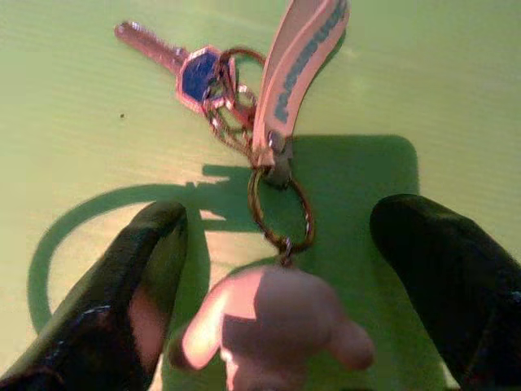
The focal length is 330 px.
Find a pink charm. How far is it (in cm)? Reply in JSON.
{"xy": [270, 317], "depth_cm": 7.9}
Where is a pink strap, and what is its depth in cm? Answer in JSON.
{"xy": [312, 28], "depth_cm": 10.1}
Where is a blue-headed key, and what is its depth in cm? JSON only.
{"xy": [192, 68], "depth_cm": 10.9}
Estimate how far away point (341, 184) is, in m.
0.109
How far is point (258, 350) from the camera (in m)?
0.078
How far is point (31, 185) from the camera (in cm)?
10.7
